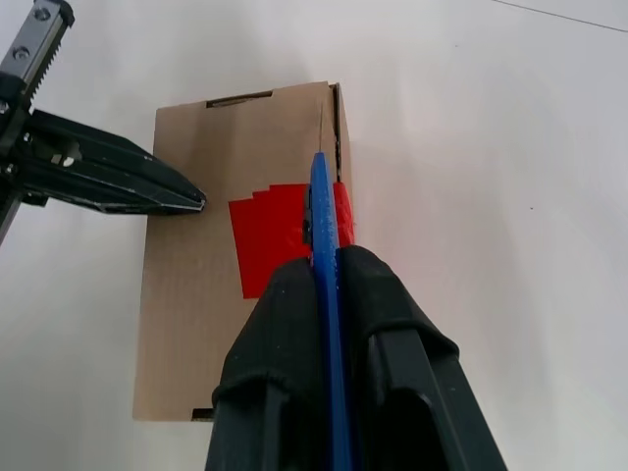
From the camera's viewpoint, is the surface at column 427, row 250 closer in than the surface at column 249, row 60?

Yes.

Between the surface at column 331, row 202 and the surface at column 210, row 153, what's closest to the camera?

surface at column 331, row 202

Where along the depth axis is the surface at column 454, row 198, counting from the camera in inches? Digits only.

8.3

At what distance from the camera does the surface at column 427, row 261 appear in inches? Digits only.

8.0

